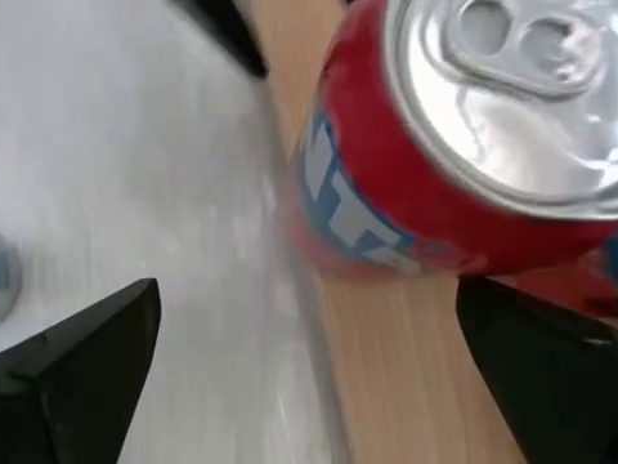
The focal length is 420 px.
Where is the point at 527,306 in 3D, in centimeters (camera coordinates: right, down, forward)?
(4.4, 1.5, 8.8)

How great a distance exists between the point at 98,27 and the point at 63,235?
0.123 metres

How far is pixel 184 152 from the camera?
0.227m

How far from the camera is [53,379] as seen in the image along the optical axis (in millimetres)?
58

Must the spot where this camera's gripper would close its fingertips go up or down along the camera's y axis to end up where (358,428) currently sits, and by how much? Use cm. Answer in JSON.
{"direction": "down", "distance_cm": 6.5}

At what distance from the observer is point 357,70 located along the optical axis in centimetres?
7.3

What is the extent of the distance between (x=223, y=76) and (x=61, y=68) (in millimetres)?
93

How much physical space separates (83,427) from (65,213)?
0.591 feet

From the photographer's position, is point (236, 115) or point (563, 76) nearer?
point (563, 76)

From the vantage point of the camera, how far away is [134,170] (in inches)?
8.74

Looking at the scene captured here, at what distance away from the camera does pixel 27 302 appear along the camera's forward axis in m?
0.204

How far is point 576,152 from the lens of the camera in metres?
0.067

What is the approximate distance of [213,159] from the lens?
22.9cm

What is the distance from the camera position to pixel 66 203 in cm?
21.4

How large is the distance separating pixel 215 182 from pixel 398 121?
0.572ft

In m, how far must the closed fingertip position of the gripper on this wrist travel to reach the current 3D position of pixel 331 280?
0.076

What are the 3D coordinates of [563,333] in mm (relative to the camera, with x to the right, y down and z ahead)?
(44, 18, 77)

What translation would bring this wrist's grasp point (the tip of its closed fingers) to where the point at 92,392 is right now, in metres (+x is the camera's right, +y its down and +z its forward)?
(-0.038, 0.010, -0.041)

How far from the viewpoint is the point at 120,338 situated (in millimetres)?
79

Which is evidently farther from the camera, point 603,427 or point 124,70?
point 124,70

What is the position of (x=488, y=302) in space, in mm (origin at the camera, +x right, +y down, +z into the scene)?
(40, 16, 96)

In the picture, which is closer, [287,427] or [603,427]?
[603,427]

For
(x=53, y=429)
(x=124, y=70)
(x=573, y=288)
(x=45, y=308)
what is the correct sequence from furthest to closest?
(x=124, y=70) → (x=45, y=308) → (x=573, y=288) → (x=53, y=429)

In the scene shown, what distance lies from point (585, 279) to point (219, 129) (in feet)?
0.597

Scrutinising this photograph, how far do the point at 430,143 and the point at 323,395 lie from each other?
0.607 feet

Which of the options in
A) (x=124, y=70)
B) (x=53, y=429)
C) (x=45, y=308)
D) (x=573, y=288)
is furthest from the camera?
(x=124, y=70)

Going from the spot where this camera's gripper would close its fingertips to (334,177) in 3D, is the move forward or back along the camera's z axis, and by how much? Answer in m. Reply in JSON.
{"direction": "back", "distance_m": 0.020}
